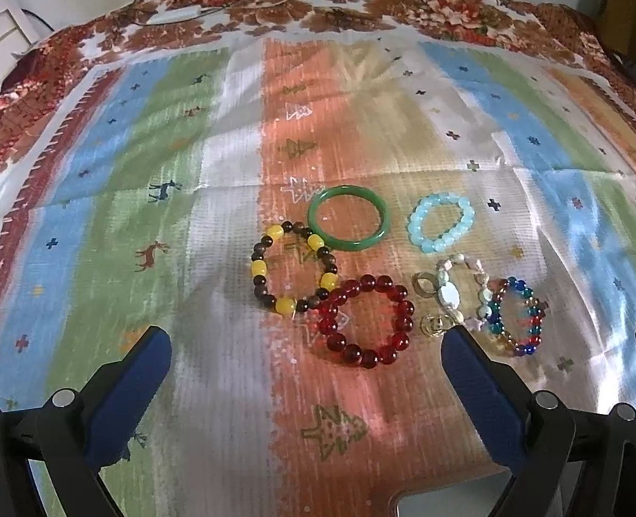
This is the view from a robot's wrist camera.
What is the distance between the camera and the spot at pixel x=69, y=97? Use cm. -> It's about 46.0cm away.
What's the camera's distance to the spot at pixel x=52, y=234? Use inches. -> Looks like 11.0in.
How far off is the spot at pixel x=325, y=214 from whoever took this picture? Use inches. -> About 11.8in.
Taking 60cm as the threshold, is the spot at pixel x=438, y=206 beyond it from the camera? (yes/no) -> no
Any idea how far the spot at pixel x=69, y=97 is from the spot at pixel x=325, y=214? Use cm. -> Straight line: 58.6cm.
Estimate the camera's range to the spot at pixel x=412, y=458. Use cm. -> Approximately 18.6cm.
